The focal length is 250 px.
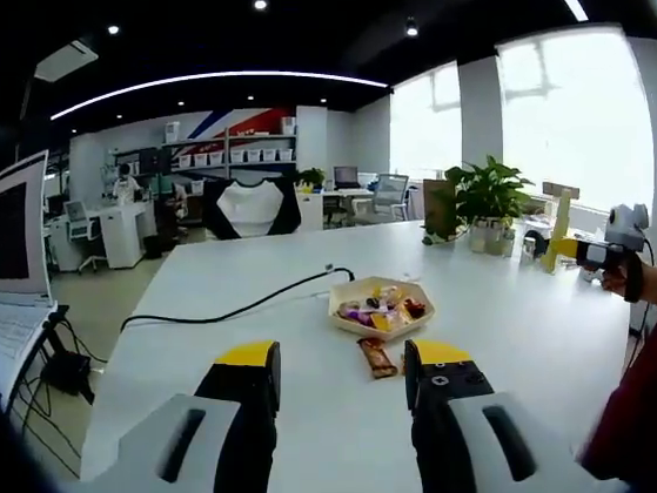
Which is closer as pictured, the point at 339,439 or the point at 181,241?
the point at 339,439

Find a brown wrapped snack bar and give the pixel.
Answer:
[376,357]

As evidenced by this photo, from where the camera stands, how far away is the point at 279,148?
4.624 m

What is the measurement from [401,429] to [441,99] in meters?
3.615

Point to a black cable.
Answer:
(236, 311)

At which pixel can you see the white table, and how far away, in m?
(525, 342), 0.319 m

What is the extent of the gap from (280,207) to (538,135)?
2.419 m

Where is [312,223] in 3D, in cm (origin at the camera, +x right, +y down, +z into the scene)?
(-19.4, -26.9, 289.7)

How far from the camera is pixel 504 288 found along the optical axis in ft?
1.730

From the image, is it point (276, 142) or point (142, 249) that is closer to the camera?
point (142, 249)

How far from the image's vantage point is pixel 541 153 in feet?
5.125

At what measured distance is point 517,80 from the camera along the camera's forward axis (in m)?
1.532

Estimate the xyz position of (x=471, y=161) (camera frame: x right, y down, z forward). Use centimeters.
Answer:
(165.6, -97.7, 239.5)

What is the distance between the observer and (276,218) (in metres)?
1.145

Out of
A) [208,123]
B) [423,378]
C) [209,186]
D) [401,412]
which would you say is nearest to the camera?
[423,378]

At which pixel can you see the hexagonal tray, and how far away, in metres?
(381, 308), 0.458 metres

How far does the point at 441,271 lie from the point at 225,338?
582 mm

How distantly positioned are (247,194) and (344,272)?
2.281 ft

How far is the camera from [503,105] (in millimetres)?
1788

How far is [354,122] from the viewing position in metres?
4.973

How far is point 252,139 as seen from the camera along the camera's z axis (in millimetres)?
4430
